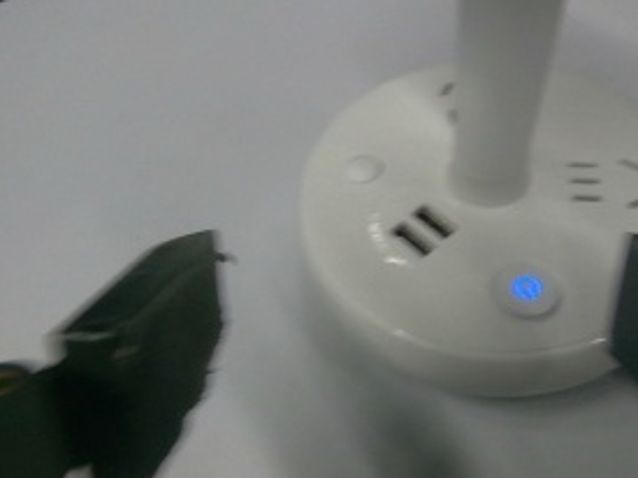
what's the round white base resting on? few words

a plain pale surface

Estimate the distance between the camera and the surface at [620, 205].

Around 13.1 cm

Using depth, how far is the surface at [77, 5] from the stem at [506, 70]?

Around 29.5 cm

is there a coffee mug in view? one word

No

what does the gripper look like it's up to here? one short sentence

It seems to be reaching toward a white device with power sockets, maybe to press its button.

